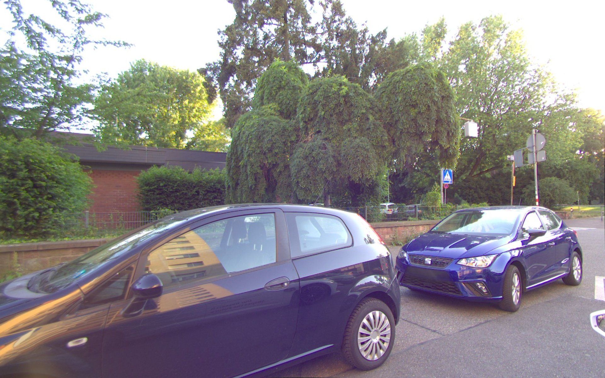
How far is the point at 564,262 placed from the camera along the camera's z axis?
18.3 feet

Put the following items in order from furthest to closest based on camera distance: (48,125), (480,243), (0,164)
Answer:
1. (48,125)
2. (0,164)
3. (480,243)

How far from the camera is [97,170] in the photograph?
14.6 metres

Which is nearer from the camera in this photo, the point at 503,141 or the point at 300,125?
the point at 300,125

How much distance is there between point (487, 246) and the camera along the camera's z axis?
4259 millimetres

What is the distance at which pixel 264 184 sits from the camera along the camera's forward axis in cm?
1158

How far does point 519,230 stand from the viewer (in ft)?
15.3

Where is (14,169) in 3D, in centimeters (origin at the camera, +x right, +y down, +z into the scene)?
(-531, -38, 568)

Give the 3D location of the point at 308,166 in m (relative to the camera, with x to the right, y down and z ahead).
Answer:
(0.09, -0.70, 9.24)

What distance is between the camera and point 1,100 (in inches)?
266

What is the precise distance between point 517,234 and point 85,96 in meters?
12.1

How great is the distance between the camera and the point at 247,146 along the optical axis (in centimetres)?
991

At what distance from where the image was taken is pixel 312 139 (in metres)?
9.62

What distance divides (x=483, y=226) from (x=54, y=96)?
1026 cm

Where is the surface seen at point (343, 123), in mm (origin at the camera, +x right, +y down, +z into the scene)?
(1192, -2026, 9603)

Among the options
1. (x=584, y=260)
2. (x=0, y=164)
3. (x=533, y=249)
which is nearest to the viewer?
(x=533, y=249)

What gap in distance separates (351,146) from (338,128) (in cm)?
91

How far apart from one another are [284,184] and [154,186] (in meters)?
6.74

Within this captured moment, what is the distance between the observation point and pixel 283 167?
10244mm

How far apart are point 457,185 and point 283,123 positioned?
2619 centimetres

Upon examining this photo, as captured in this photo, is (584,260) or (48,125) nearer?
(584,260)

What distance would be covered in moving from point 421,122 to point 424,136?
435 millimetres

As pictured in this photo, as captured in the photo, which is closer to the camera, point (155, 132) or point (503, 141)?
point (503, 141)
